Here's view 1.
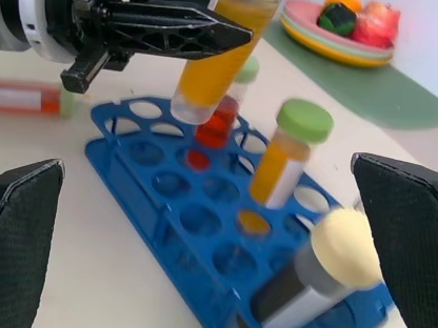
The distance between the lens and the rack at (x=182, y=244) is 27.4 cm.
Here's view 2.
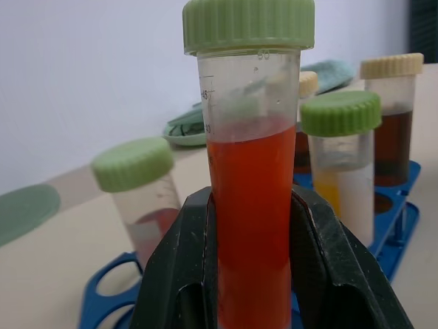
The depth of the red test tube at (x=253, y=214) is 8.0 cm.
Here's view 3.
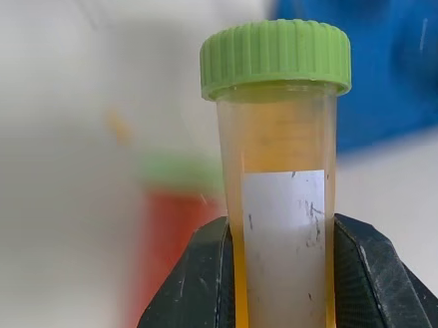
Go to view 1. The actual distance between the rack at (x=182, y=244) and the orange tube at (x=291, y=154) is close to 9.1 cm.
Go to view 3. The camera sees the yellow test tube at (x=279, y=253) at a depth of 8.2 cm.
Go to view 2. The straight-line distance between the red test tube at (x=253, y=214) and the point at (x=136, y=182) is 6.1 cm.
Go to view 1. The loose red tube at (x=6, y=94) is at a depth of 33.9 cm.
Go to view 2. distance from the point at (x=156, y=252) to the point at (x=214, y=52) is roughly 5.0 cm
